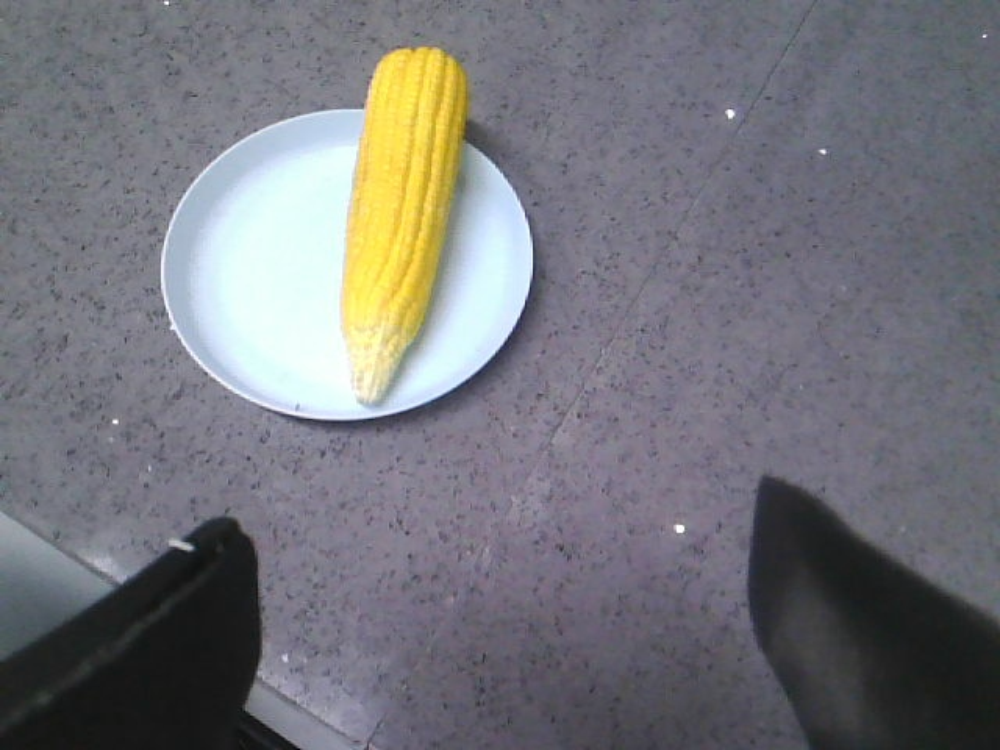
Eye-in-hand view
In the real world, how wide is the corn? 4.7 cm.
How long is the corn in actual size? 18.0 cm.
